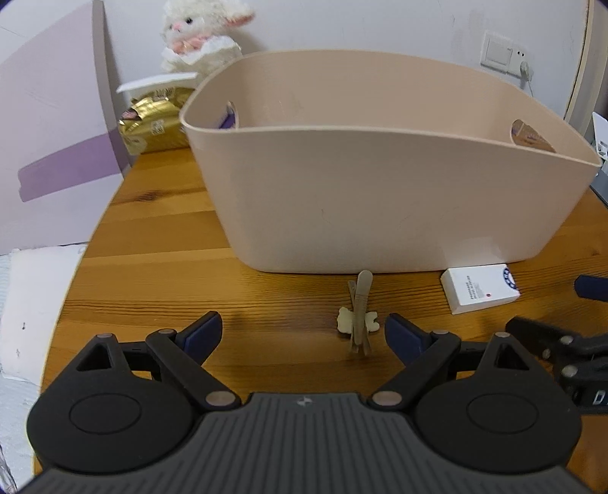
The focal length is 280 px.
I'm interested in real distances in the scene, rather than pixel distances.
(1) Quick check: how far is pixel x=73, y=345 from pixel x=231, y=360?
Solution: Approximately 14.4cm.
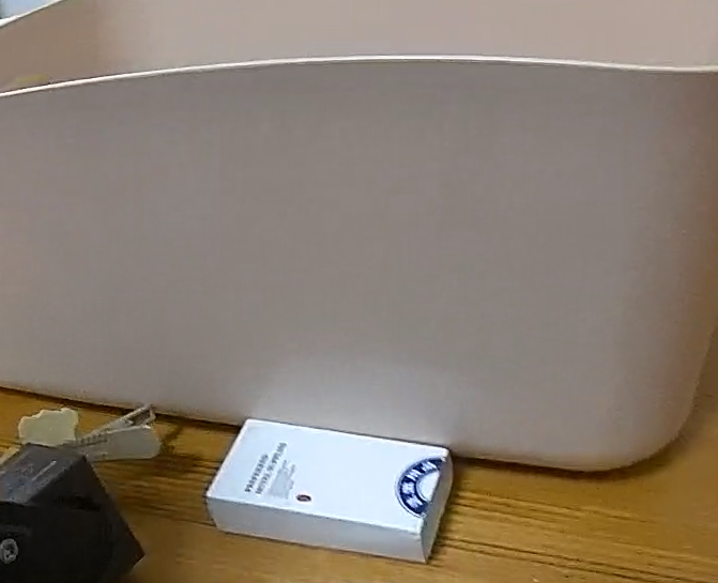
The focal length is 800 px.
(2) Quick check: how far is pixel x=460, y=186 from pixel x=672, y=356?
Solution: Approximately 6.9cm.
